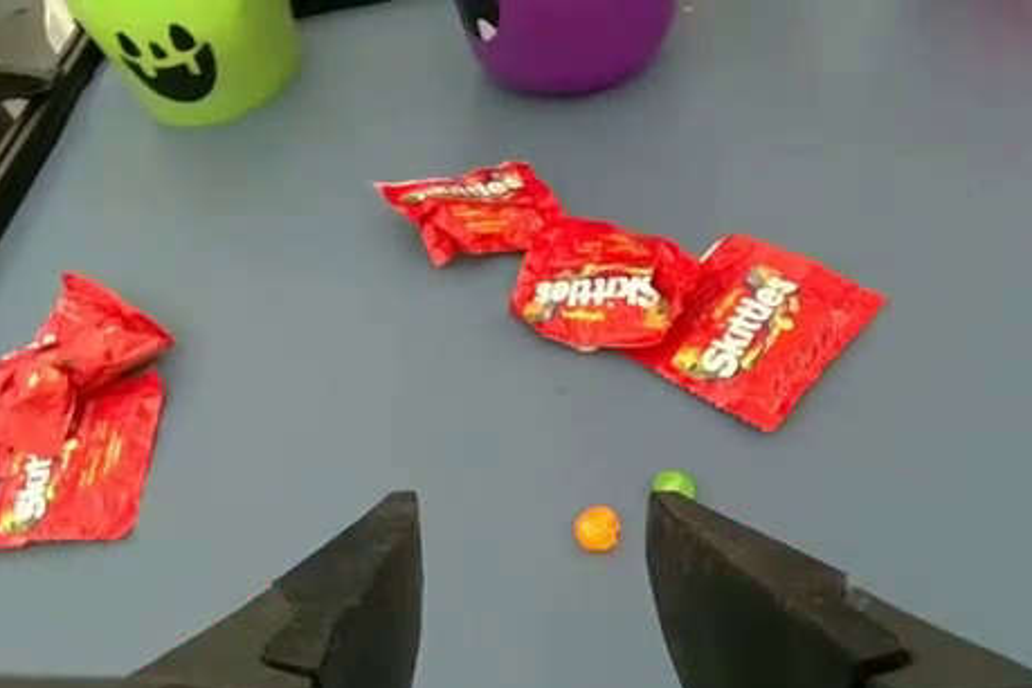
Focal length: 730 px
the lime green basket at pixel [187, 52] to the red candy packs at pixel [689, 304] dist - 13 inches
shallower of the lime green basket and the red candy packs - the red candy packs
